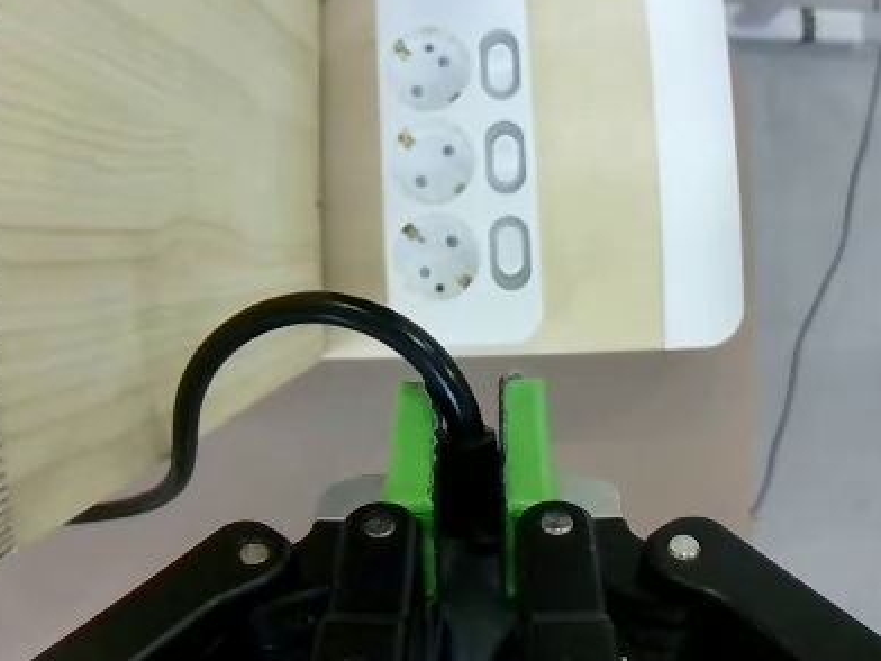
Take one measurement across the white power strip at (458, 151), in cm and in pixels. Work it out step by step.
True size ≈ 6.8 cm
Edges: (382, 156), (534, 148)
Size in pixels = √((534 − 382)² + (156 − 148)²) = 152 px
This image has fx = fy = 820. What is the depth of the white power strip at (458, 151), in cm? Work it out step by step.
Distance = focal length × true size / size in pixels = 820 × 6.8 / 152 = 36.7 cm
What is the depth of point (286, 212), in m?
0.335
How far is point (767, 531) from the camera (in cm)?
129.1
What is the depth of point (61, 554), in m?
0.453
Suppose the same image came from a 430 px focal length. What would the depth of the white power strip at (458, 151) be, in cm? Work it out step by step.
Distance = focal length × true size / size in pixels = 430 × 6.8 / 152 = 19.2 cm
